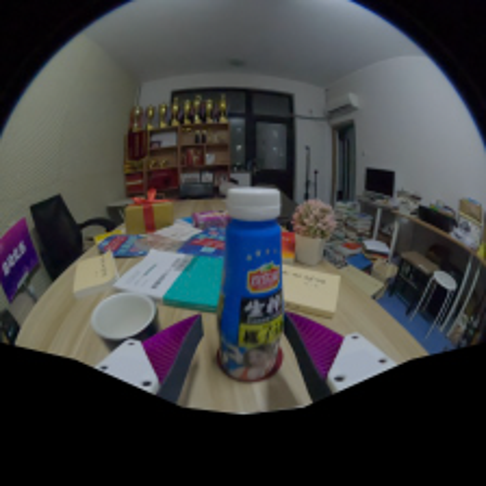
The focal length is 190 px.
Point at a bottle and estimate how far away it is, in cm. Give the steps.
Location: (250, 311)
Opposite edges: (224, 284), (280, 284)
Size in the image = 280 - 224 = 56 px
True size: about 4.2 cm
Depth = focal length * true size / size in the image = 190 * 4.2 / 56 = 14.2 cm
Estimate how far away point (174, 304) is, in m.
0.321
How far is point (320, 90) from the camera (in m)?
2.763
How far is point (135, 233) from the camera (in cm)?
68.0
